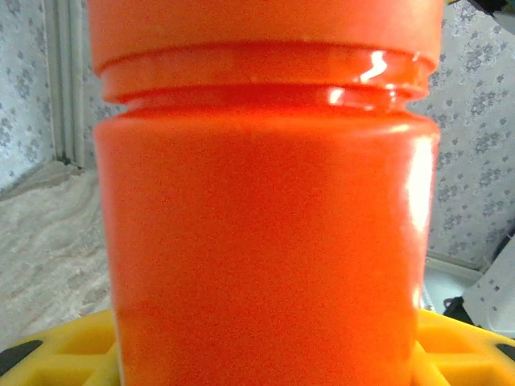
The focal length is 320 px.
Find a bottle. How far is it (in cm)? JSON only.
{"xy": [265, 242], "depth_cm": 4.5}
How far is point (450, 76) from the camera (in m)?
0.568
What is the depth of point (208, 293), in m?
0.048
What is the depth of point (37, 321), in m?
0.391
